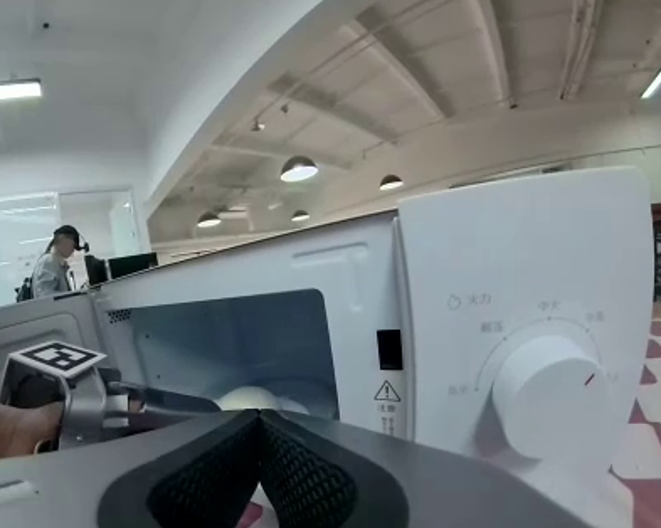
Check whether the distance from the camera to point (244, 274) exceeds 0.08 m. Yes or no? Yes.
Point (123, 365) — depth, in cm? 24.0
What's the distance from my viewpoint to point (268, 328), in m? 0.455
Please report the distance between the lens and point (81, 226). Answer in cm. 208.1
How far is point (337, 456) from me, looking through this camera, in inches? 2.6
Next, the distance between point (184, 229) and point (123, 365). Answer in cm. 480.6
